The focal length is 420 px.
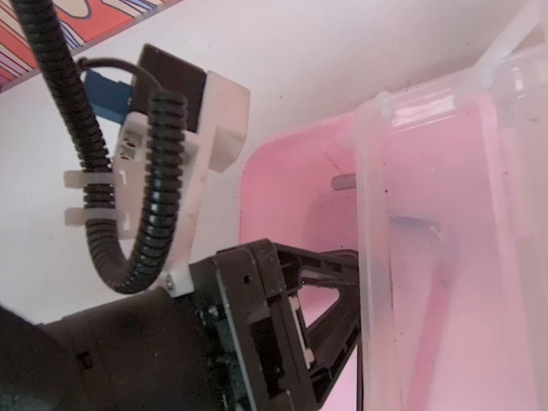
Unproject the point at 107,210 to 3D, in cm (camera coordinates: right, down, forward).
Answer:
(-5.8, 0.3, 16.2)

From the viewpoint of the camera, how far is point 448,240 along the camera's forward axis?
250 mm

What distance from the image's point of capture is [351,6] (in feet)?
1.230

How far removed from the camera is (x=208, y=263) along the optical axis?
0.457 ft

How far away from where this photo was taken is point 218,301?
0.139 meters

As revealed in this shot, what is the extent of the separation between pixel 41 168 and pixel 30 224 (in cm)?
6.9

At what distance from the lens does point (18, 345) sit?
4.48 inches

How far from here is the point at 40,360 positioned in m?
0.120

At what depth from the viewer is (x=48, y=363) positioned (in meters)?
0.123

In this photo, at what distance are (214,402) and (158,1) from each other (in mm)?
543

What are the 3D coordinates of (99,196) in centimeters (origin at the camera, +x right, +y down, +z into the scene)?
(-6.1, -0.2, 16.4)

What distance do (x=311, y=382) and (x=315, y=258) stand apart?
0.051 meters

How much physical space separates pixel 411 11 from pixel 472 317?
0.768 ft

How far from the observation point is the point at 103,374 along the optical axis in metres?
0.133

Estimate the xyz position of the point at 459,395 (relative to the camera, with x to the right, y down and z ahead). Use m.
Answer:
(0.106, 0.102, 0.217)

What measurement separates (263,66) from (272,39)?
0.028 meters

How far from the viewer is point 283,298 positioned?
0.146 metres
